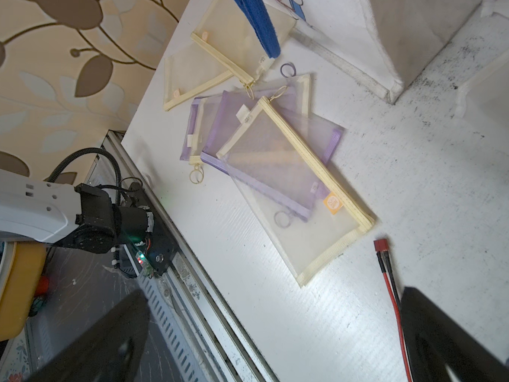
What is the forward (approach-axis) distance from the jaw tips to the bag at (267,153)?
0.274 meters.
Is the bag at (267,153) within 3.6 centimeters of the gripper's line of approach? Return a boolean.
False
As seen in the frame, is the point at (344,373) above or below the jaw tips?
Below.
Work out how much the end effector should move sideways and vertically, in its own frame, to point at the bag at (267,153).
Left 0.005 meters; down 0.066 meters.
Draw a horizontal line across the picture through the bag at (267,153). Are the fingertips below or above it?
Below.
